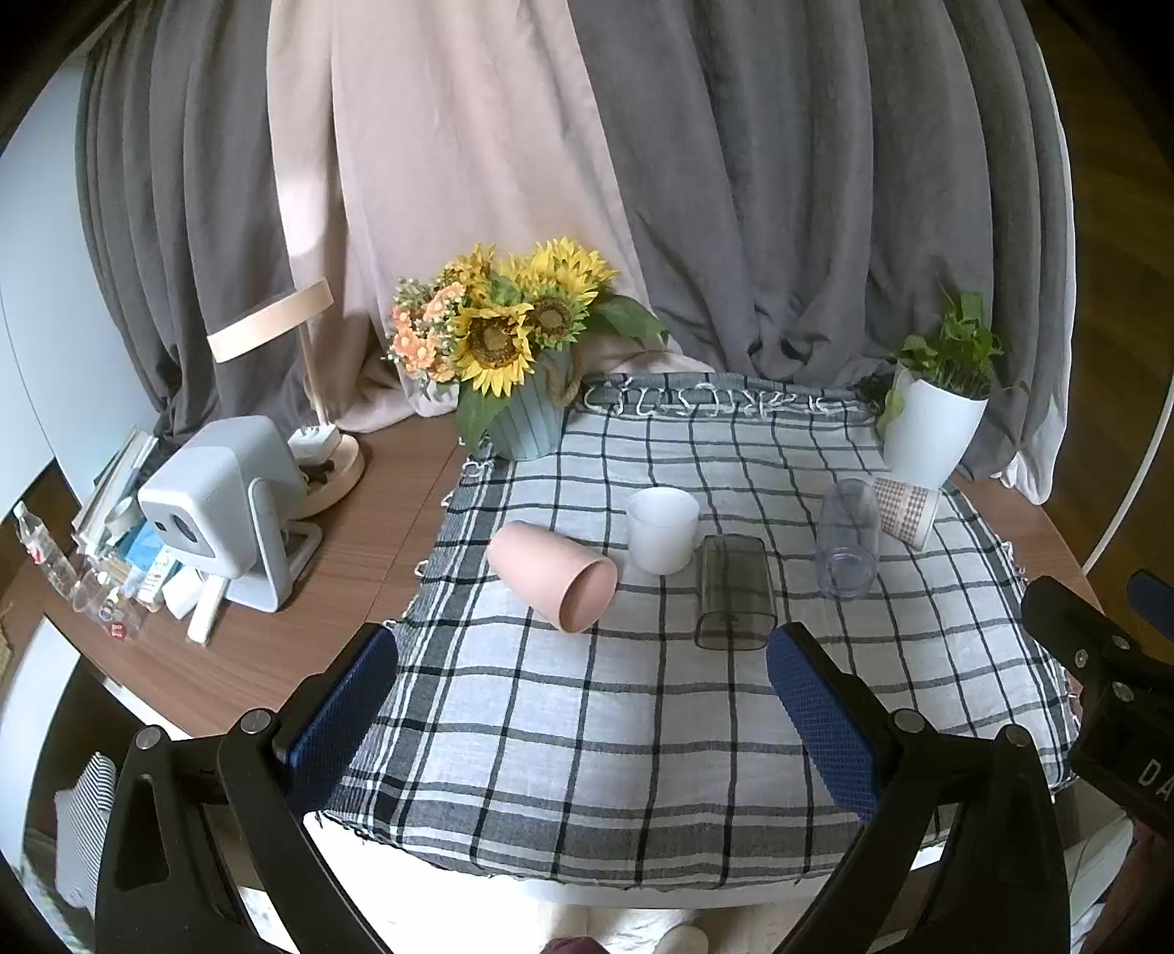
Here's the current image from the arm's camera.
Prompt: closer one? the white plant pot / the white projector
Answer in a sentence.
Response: The white projector is in front.

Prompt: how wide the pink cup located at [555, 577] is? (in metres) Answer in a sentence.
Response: I'd say 0.067 meters.

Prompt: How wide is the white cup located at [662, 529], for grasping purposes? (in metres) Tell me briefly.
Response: Somewhere near 0.064 meters.

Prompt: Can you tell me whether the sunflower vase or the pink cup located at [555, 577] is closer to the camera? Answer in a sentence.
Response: It's the pink cup.

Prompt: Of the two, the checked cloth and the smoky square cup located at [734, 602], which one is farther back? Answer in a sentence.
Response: My answer is the smoky square cup.

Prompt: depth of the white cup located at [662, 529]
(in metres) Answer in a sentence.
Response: It's 0.390 meters away.

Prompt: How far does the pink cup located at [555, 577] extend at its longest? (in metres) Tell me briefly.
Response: 0.122 meters end to end.

